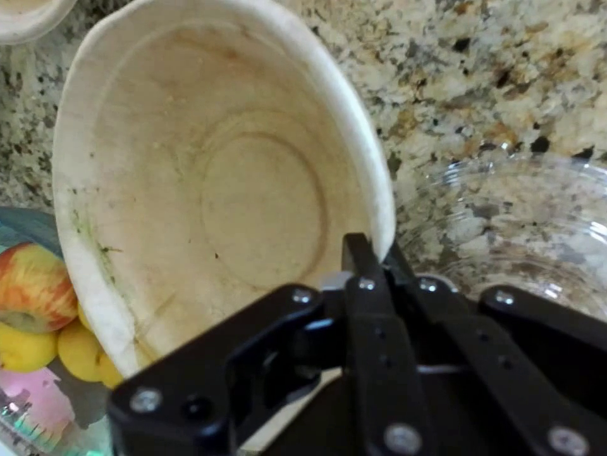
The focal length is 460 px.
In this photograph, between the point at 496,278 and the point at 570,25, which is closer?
the point at 570,25

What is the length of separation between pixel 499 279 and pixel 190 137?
21.9 cm

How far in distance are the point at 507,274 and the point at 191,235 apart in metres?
0.205

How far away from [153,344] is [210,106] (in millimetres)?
125

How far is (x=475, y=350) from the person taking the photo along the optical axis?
0.310 ft

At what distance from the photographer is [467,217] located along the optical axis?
30.1 centimetres

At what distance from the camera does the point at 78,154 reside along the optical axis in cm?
21.9

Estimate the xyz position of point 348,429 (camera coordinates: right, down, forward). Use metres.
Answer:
(0.008, 0.035, 0.081)

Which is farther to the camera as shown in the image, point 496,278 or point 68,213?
point 496,278

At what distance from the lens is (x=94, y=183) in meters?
0.230

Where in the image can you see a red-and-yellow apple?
[28, 282]

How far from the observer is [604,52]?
241 mm

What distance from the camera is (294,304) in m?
0.116

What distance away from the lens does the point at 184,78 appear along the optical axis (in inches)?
8.10

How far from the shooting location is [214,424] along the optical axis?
0.086 meters

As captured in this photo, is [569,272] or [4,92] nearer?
[569,272]

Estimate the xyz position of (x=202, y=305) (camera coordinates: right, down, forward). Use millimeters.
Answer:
(-55, 43, 253)

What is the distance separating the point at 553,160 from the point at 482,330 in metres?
0.208
